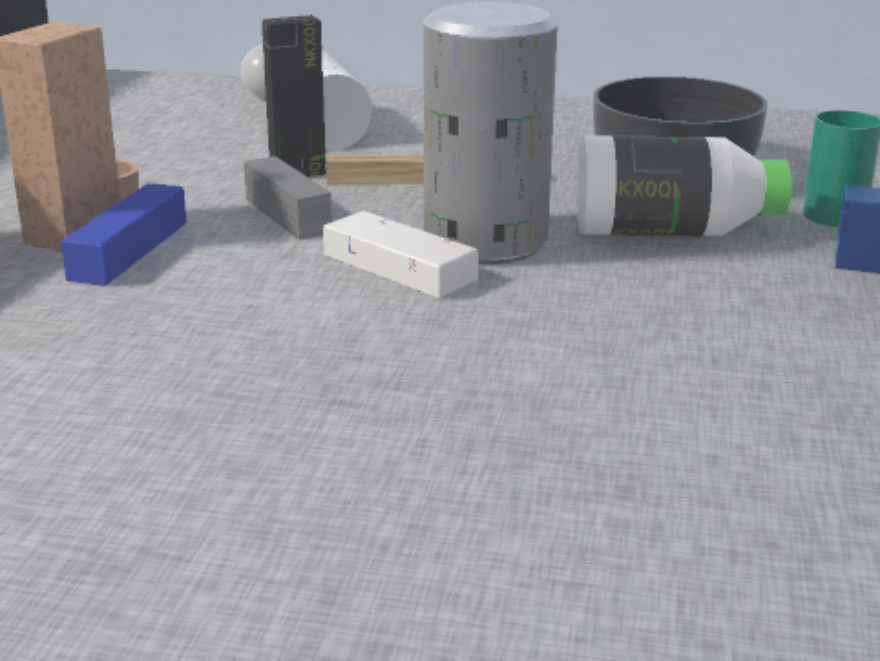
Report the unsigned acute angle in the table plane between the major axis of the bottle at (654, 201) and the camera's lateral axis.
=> 2 deg.
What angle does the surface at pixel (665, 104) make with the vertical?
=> 7 deg.
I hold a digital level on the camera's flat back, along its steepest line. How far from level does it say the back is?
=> 63 deg.
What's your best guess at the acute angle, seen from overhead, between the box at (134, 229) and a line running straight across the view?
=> 74 deg.
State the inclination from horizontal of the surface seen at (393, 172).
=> 90 deg.
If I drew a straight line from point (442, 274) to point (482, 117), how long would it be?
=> 3.1 inches.
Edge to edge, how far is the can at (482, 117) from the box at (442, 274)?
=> 0.3 inches.
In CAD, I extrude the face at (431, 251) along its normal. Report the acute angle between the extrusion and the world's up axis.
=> 0 deg.
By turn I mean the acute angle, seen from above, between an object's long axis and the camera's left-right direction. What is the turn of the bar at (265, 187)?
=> 58 deg.
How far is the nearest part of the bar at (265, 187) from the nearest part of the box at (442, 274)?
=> 0.8 inches.
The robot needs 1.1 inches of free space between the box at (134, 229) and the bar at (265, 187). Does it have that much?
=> Yes.
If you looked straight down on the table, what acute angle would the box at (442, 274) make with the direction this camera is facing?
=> 49 deg.
